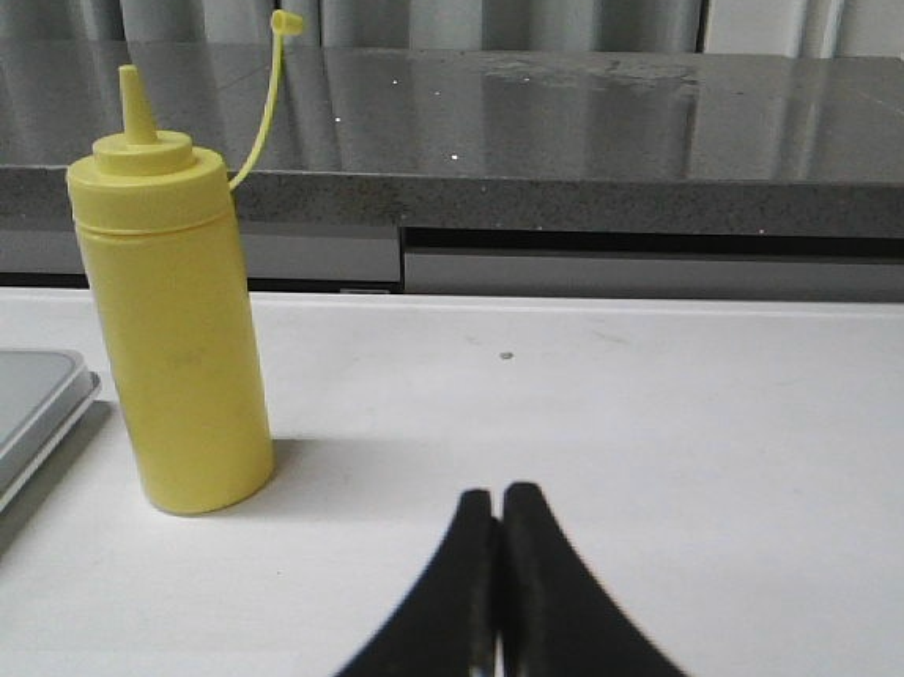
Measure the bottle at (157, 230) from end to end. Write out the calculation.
Physical size ≈ 20.0 cm
Opposite edges: (122, 66), (218, 508)
Size in the image = √((218 - 122)² + (508 - 66)²) = 452 px
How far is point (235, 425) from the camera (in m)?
0.364
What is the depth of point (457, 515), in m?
0.103
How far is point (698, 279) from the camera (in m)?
0.598
